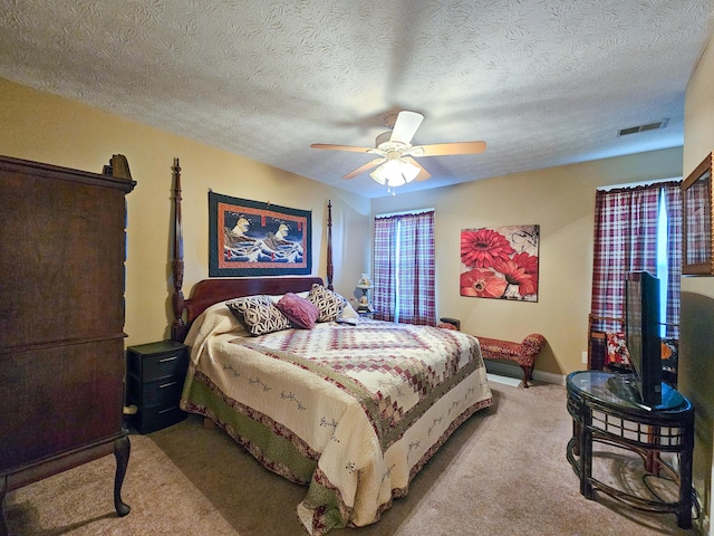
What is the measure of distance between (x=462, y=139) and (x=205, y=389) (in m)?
3.22

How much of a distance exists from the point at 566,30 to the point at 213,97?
225cm

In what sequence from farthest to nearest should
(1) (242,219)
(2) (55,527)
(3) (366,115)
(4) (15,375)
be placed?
(1) (242,219)
(3) (366,115)
(2) (55,527)
(4) (15,375)

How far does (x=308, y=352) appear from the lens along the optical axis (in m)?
2.33

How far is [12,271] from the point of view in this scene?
1.30m

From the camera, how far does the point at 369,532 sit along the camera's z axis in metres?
1.56

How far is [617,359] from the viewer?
3.09 meters

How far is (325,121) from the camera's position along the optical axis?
2605 millimetres

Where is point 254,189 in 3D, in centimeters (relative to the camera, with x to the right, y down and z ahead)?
(-122, -94, 365)

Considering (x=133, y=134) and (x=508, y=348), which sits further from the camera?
(x=508, y=348)

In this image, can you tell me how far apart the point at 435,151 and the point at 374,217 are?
2.96m

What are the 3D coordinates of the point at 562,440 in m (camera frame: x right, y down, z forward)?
(1.63, 1.37, 2.43)

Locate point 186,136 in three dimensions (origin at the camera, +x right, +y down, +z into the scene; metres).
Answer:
(-1.67, -1.28, 3.00)

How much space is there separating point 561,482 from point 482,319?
238cm

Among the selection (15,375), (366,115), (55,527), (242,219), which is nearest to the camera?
(15,375)

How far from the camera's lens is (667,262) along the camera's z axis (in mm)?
3016

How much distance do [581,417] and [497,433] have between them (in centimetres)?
88

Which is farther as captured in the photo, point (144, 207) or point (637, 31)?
point (144, 207)

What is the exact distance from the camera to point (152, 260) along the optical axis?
2.82 meters

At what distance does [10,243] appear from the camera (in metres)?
1.29

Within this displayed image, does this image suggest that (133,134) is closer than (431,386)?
No

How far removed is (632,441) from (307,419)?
1774mm

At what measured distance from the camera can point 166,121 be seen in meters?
2.67
